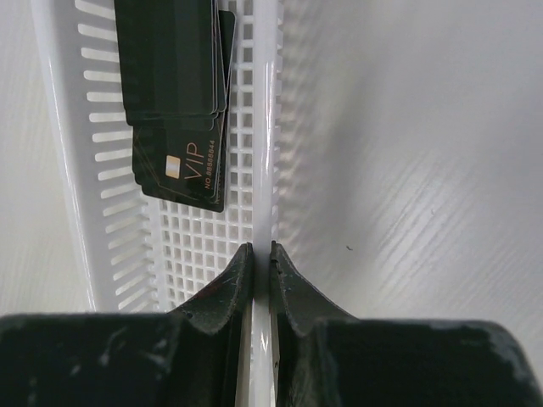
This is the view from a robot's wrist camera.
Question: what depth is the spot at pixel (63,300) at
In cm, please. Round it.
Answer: 23 centimetres.

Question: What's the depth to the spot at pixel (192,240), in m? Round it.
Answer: 0.19 metres.

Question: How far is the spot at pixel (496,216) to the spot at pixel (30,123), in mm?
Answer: 255 millimetres.

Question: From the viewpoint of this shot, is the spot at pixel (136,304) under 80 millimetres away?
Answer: No.

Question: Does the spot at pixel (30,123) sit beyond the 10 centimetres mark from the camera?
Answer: Yes.

